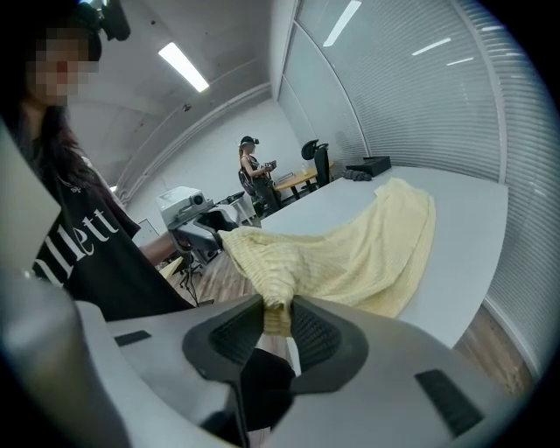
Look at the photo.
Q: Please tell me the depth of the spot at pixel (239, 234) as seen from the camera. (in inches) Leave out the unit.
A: 5.7
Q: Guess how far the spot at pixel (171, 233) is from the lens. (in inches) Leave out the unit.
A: 7.5
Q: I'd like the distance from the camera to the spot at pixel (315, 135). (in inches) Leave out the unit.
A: 74.1
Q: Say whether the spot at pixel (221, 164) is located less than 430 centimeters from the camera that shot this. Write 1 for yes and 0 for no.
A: 1
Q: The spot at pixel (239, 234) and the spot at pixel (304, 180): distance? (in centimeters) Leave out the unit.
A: 155.8
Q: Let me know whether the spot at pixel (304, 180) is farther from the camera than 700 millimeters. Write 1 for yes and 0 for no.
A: 1
